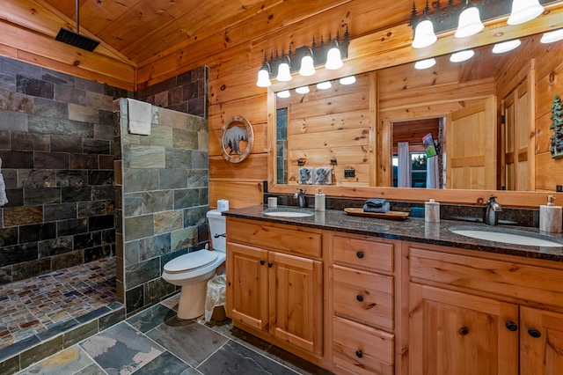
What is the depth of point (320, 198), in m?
1.92
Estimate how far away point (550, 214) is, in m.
1.23
